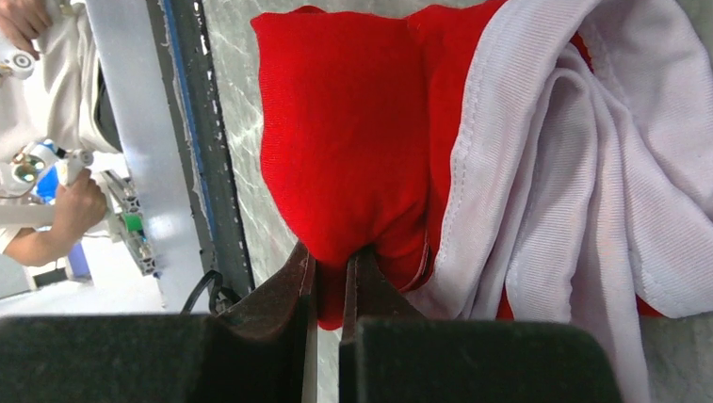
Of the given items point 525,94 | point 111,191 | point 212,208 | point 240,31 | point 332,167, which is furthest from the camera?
point 111,191

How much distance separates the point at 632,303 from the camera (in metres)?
0.082

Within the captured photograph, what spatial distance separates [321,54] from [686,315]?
96mm

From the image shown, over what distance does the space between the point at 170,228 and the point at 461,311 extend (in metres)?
0.497

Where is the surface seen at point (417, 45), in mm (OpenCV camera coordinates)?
(15, -38, 99)

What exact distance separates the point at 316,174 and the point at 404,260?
35mm

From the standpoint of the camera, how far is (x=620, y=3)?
0.074 m

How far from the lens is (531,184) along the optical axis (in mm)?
88

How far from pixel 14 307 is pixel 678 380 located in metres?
2.771

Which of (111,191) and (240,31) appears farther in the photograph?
(111,191)

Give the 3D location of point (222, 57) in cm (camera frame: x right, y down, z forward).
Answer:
(-8.4, -9.0, 25.2)

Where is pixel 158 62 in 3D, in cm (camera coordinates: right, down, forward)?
(-17.7, -12.4, 35.9)

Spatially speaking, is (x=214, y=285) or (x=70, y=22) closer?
(x=214, y=285)

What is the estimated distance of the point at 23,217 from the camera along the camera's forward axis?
0.841m

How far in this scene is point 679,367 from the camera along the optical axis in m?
0.090

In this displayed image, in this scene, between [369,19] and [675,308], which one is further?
[369,19]

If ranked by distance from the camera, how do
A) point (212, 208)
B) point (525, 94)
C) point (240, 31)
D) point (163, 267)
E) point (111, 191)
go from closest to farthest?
point (525, 94) → point (240, 31) → point (212, 208) → point (163, 267) → point (111, 191)

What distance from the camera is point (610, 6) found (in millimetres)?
74

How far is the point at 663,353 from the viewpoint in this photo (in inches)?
3.62

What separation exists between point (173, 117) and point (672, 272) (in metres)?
0.371

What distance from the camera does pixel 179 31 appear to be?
0.298 m

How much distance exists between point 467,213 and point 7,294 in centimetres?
281.7

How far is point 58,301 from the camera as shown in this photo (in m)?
2.104
